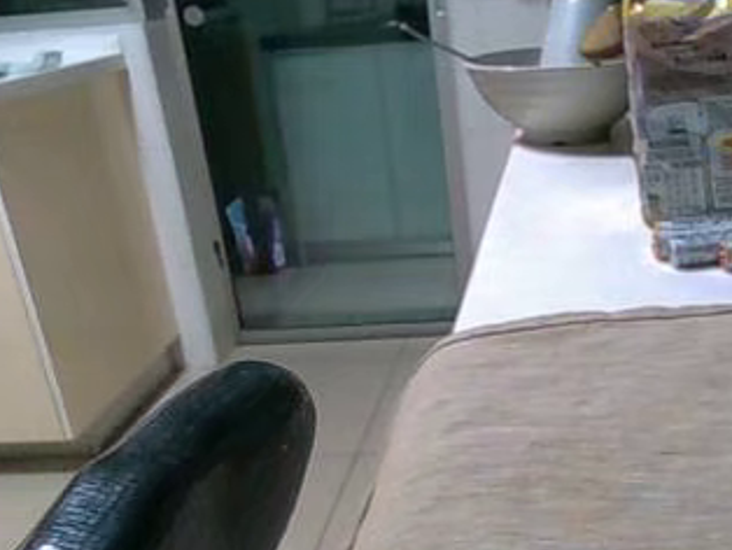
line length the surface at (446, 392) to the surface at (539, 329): 6 cm
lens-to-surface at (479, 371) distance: 34 cm
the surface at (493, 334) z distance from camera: 37 cm
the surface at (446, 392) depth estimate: 33 cm
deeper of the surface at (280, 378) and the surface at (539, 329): the surface at (539, 329)
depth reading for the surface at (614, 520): 23 cm
